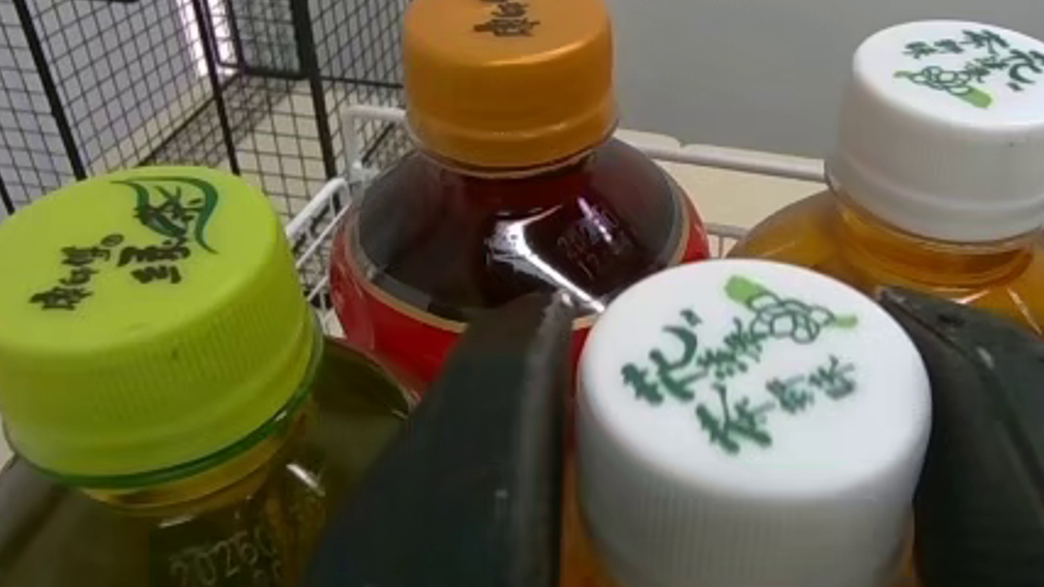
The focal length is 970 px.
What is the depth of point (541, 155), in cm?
14.3
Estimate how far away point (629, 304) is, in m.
0.090
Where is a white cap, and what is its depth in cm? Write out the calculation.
Position in the image: (754, 402)
Opposite edges: (578, 438), (923, 457)
Size in pixels = √((923 − 578)² + (457 − 438)²) = 346 px
Physical size ≈ 2.8 cm
Distance from the camera = focal length × physical size ÷ size in pixels = 970 × 2.8 ÷ 346 = 7.8 cm
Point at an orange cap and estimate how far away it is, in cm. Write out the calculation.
Position in the image: (504, 47)
Opposite edges: (407, 73), (612, 65)
Size in pixels = √((612 − 407)² + (73 − 65)²) = 205 px
Physical size ≈ 3.0 cm
Distance from the camera = focal length × physical size ÷ size in pixels = 970 × 3.0 ÷ 205 = 14.2 cm
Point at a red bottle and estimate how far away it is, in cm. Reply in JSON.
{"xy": [517, 199], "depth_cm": 14.7}
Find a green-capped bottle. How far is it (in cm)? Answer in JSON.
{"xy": [189, 426], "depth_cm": 9.2}
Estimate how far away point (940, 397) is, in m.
0.080
